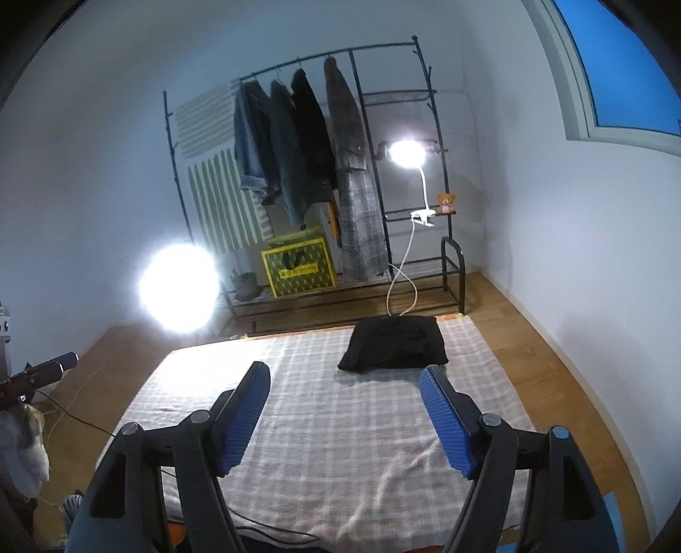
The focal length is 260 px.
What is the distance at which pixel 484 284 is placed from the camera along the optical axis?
4.868 ft

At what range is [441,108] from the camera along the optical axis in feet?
3.669

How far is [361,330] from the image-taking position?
69.6 centimetres

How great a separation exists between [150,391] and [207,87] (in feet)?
4.565

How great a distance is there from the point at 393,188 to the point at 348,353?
3.186 feet

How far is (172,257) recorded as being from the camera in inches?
33.38

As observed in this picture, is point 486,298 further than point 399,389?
Yes

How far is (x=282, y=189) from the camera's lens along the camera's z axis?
935 mm

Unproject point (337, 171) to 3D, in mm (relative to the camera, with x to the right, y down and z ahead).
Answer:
(-6, -471, 952)

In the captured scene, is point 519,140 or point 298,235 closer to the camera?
point 519,140

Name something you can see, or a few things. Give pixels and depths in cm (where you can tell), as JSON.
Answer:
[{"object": "folded black garment", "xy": [393, 343], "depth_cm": 62.4}, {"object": "yellow box", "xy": [300, 266], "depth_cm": 125.1}, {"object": "checked blanket", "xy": [340, 429], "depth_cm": 46.4}, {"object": "clip lamp", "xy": [407, 154], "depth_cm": 89.5}, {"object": "small teddy bear", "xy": [446, 203], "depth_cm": 111.9}, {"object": "clothes rack", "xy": [368, 131]}]

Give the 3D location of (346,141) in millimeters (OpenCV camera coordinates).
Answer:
(28, -575, 888)

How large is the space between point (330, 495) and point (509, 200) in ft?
4.459

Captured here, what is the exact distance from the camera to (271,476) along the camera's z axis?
373 millimetres

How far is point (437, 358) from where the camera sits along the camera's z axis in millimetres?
569

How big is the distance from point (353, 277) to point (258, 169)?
61.6cm

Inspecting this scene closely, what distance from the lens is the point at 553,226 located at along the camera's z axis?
0.762 m
